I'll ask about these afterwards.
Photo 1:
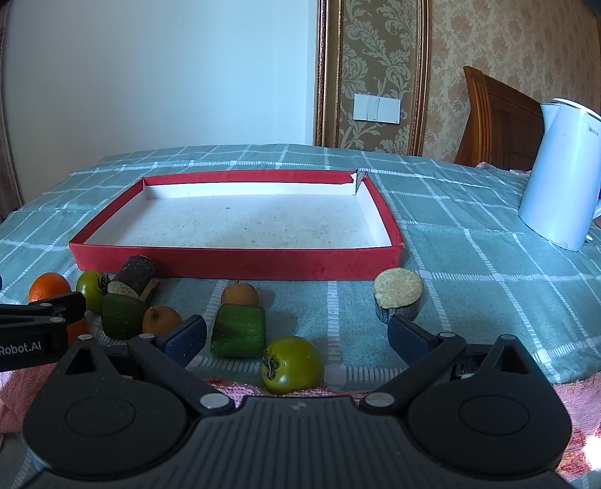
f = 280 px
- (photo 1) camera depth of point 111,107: 70.3 cm
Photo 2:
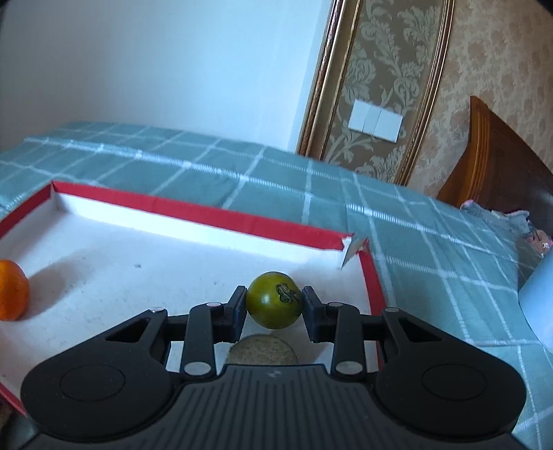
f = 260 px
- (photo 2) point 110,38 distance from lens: 48.9 cm
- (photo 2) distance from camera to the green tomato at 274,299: 12.1 cm
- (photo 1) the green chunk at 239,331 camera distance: 15.2 cm
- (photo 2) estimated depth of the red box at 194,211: 20.9 cm
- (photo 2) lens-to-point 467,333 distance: 18.6 cm
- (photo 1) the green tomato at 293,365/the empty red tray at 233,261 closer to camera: the green tomato
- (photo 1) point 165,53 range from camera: 66.0 cm
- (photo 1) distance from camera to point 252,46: 71.2 cm
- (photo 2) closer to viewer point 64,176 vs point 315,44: point 64,176
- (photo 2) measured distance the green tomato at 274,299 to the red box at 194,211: 12.0 cm
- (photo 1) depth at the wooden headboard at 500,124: 84.8 cm
